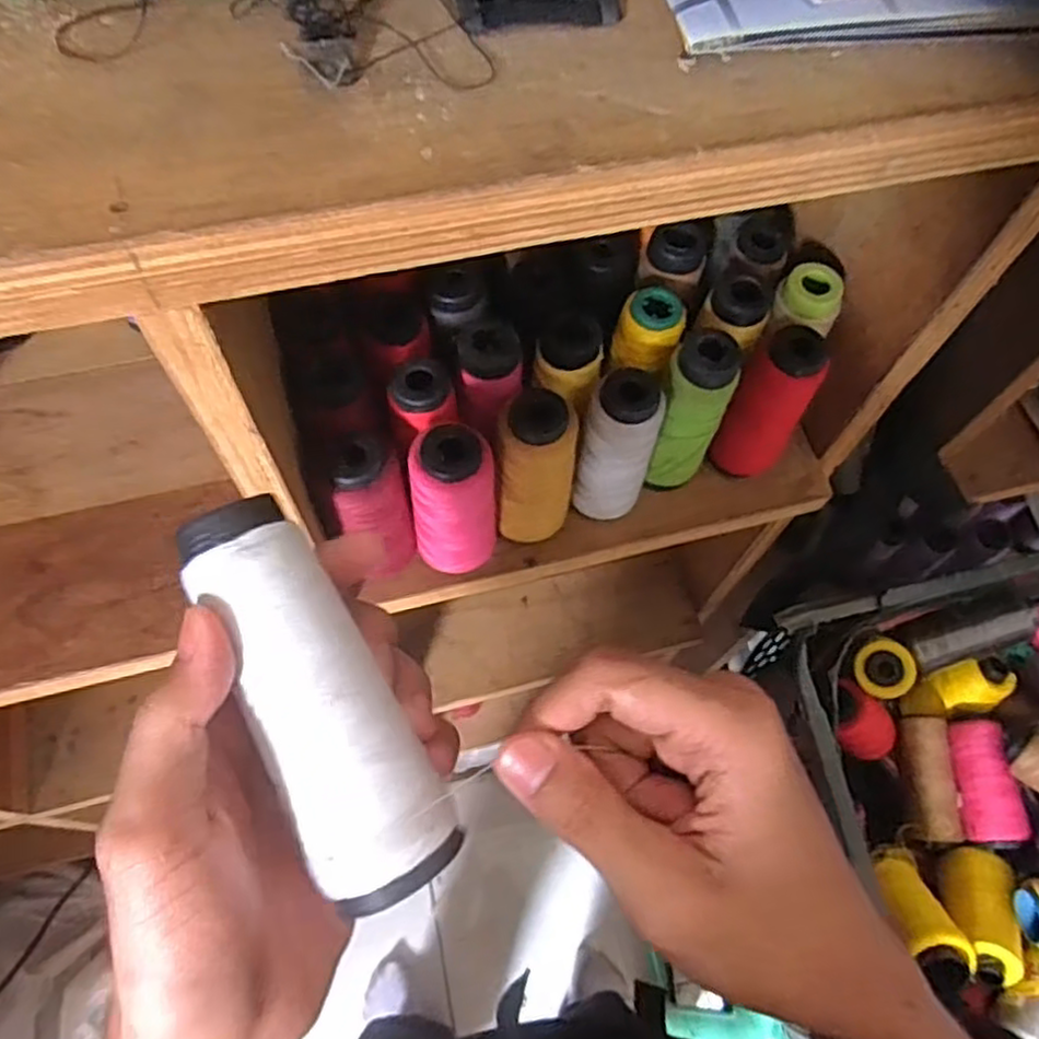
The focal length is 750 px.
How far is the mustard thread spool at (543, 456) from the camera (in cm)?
42.3
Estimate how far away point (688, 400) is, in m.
0.420
